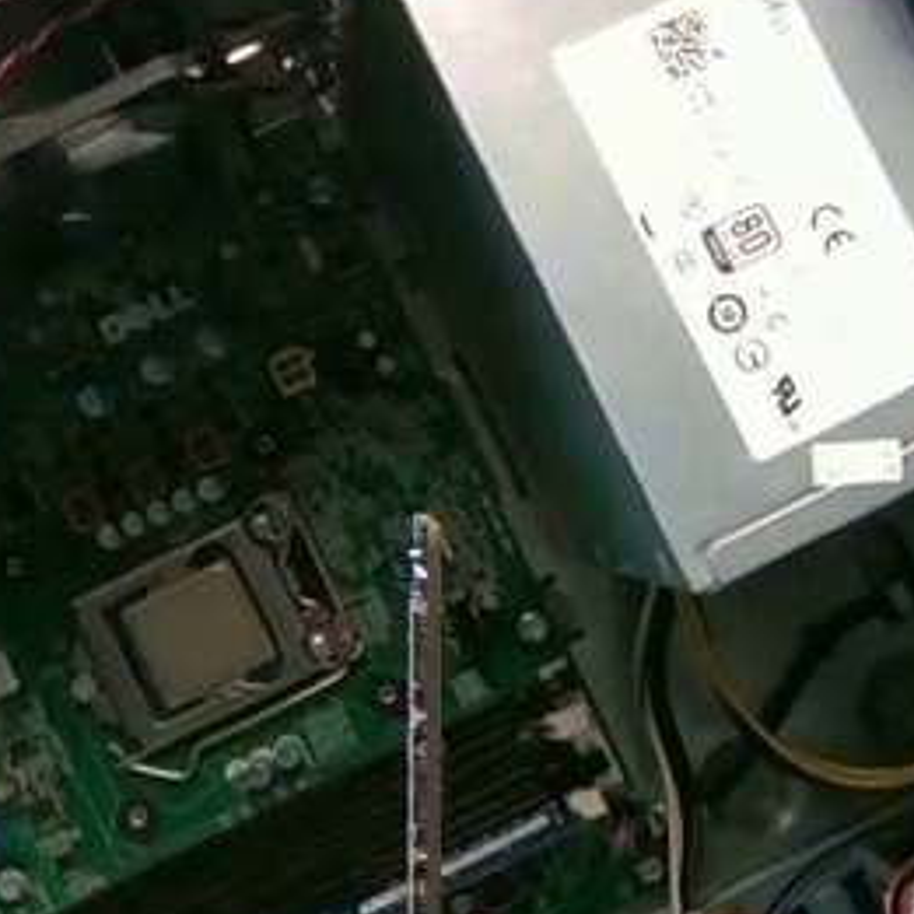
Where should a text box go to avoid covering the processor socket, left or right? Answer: Right
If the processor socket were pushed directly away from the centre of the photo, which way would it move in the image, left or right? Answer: Left
